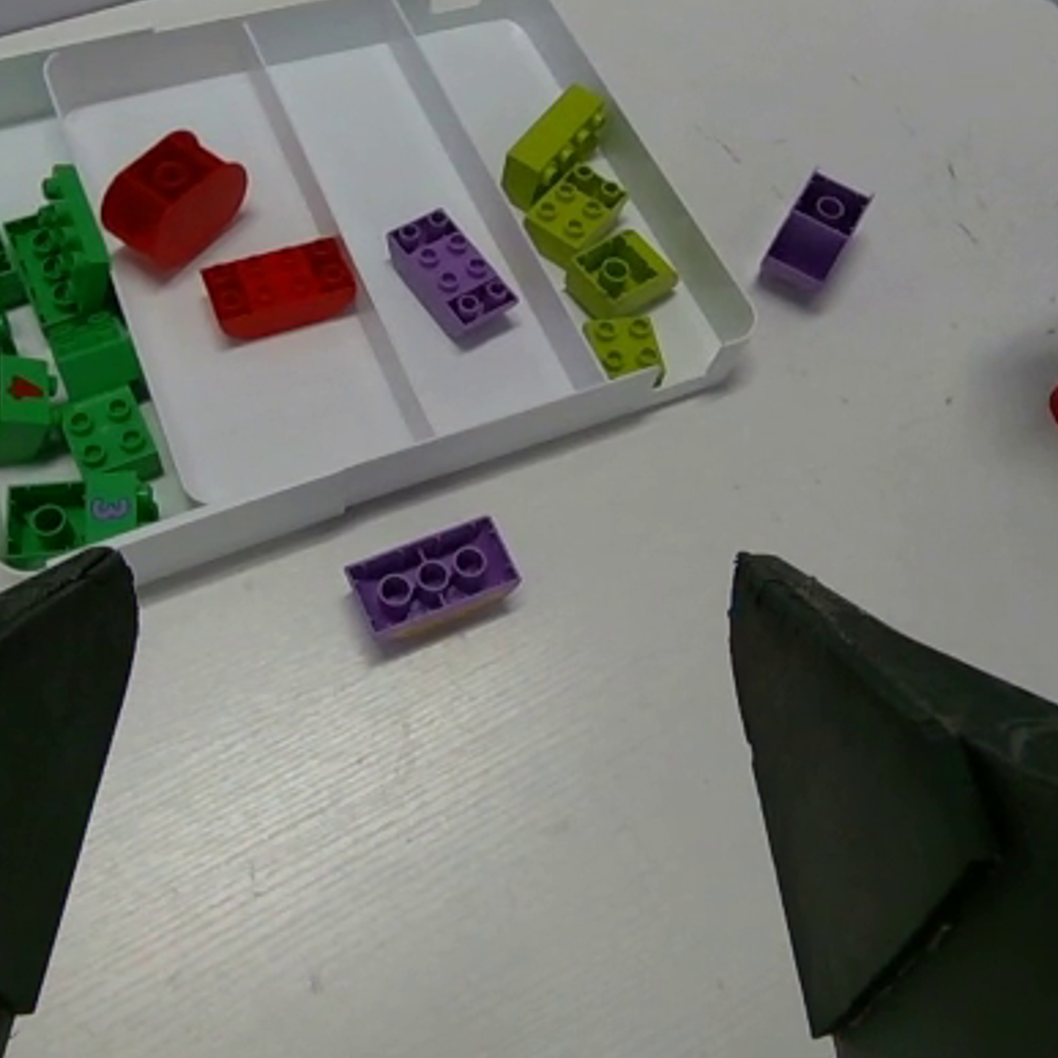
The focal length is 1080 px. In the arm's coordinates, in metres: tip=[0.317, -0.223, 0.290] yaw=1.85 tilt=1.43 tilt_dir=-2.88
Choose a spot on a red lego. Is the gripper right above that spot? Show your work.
Red lego: at (272, 293)
Where the gripper would land: (362, 900)
Gap right in the image ~ -0.056 m
Gap up in the image ~ 0.246 m
Image right, in the arm's axes = (cos(yaw), sin(yaw)) = (cos(1.85), sin(1.85)) = (-0.276, 0.961)
Image up, in the arm's axes = (-sin(yaw), cos(yaw)) = (-0.961, -0.276)
Move = gap right * image right + gap up * image up = -0.056 * (-0.276, 0.961) + 0.246 * (-0.961, -0.276) = (-0.221, -0.122) m
New position = tip + move = (0.317, -0.223) + (-0.221, -0.122) = (0.096, -0.345) m
Distance to move = sqrt((-0.221)**2 + (-0.122)**2) = 0.252 m
Lined up (within 0.02 m)? 0.252 >= 0.02, so no
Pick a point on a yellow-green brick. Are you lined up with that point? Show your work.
Yellow-green brick: at (561, 138)
Where the gripper would land: (362, 900)
Gap right in the image ~ 0.075 m
Gap up in the image ~ 0.347 m
Image right, in the arm's axes = (cos(yaw), sin(yaw)) = (cos(1.85), sin(1.85)) = (-0.276, 0.961)
Image up, in the arm's axes = (-sin(yaw), cos(yaw)) = (-0.961, -0.276)
Move = gap right * image right + gap up * image up = 0.075 * (-0.276, 0.961) + 0.347 * (-0.961, -0.276) = (-0.354, -0.024) m
New position = tip + move = (0.317, -0.223) + (-0.354, -0.024) = (-0.037, -0.247) m
Distance to move = sqrt((-0.354)**2 + (-0.024)**2) = 0.355 m
Lined up (within 0.02 m)? 0.355 >= 0.02, so no
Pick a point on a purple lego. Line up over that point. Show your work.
Purple lego: at (446, 575)
Where the gripper would land: (362, 900)
Gap right in the image ~ 0.026 m
Gap up in the image ~ 0.119 m
Image right, in the arm's axes = (cos(yaw), sin(yaw)) = (cos(1.85), sin(1.85)) = (-0.276, 0.961)
Image up, in the arm's axes = (-sin(yaw), cos(yaw)) = (-0.961, -0.276)
Move = gap right * image right + gap up * image up = 0.026 * (-0.276, 0.961) + 0.119 * (-0.961, -0.276) = (-0.122, -0.008) m
New position = tip + move = (0.317, -0.223) + (-0.122, -0.008) = (0.195, -0.231) m
Distance to move = sqrt((-0.122)**2 + (-0.008)**2) = 0.122 m
Lined up before the move (within 0.02 m)? 0.122 >= 0.02, so no
